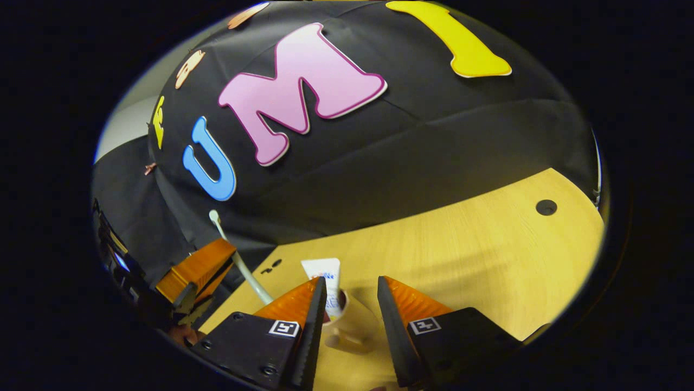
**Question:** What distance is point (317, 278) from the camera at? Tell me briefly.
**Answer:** Point (317, 278) is at a depth of 13.6 cm.

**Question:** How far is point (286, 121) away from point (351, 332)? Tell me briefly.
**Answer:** The 3D distance between point (286, 121) and point (351, 332) comes to 44.0 cm.

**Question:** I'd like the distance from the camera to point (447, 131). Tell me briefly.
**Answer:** From the lens, point (447, 131) is about 27.5 cm away.

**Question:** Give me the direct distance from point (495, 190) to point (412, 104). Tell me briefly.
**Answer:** The direct distance between point (495, 190) and point (412, 104) works out to 32.4 cm.

